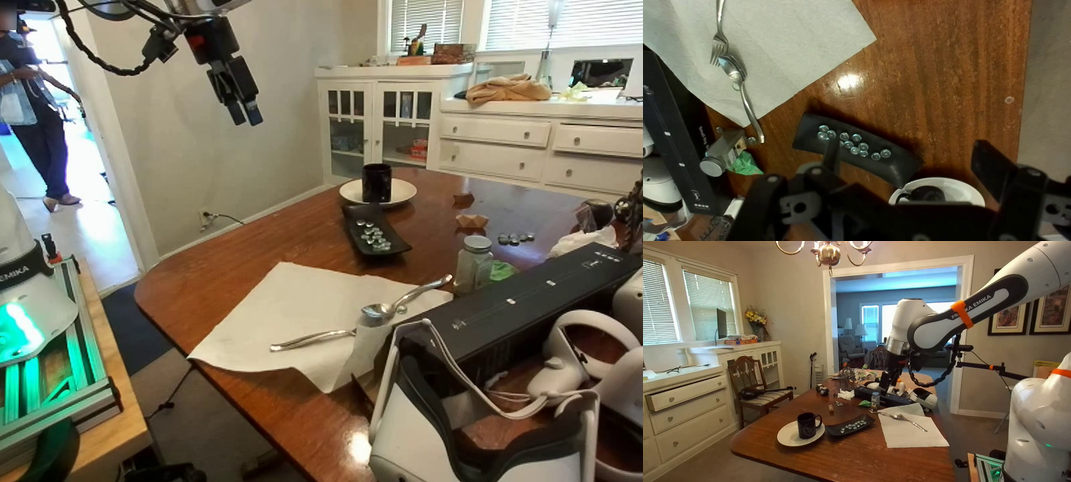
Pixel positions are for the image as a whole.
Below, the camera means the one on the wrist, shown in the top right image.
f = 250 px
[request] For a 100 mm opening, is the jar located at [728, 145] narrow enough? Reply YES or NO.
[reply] YES
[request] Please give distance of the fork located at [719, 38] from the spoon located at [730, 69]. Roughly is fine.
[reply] Around 53 mm
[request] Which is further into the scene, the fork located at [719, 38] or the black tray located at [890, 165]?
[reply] The black tray
